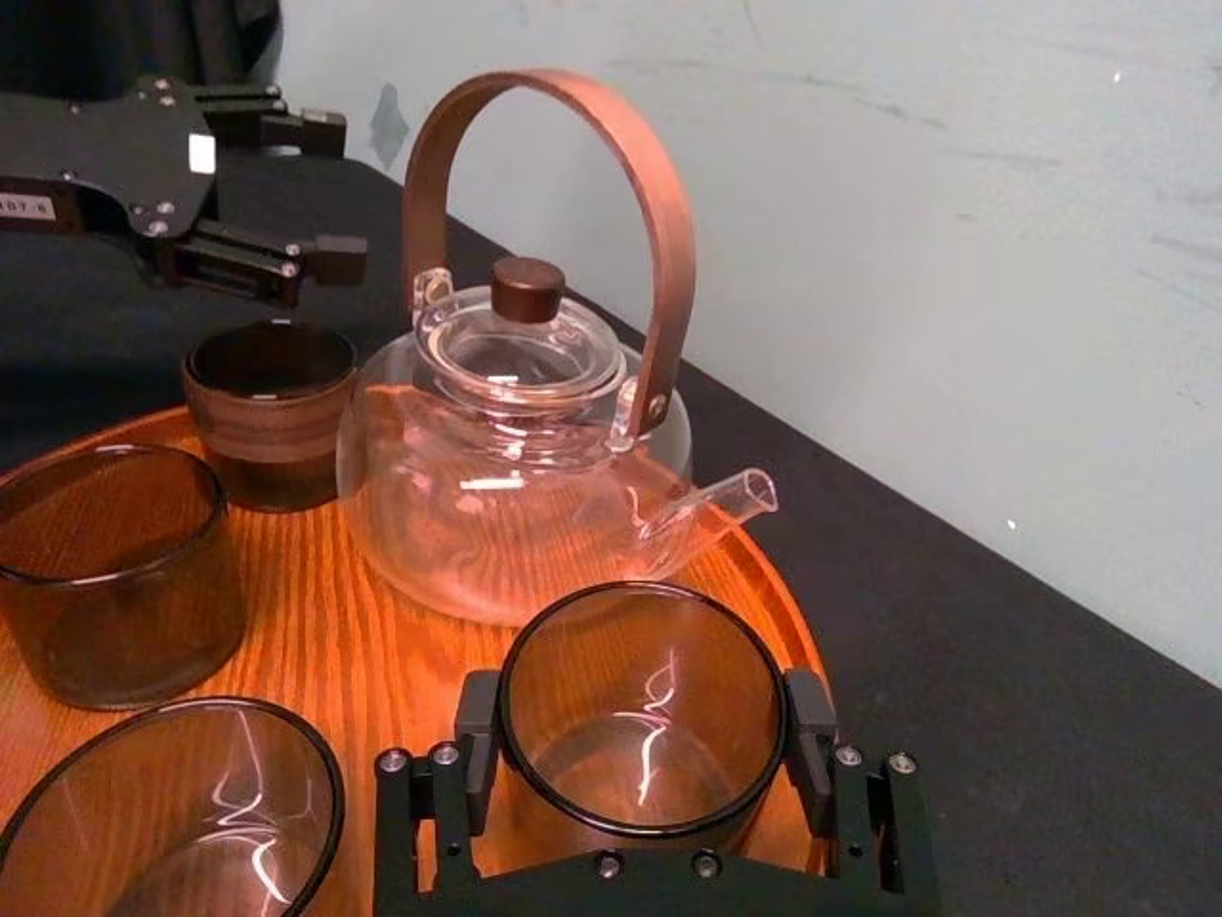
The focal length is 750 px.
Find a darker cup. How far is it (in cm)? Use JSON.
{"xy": [264, 415], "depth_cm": 28.8}
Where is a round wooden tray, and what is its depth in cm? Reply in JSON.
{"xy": [340, 650], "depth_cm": 26.9}
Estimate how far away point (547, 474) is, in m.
0.258
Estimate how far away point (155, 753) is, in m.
0.179
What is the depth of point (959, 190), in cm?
35.2
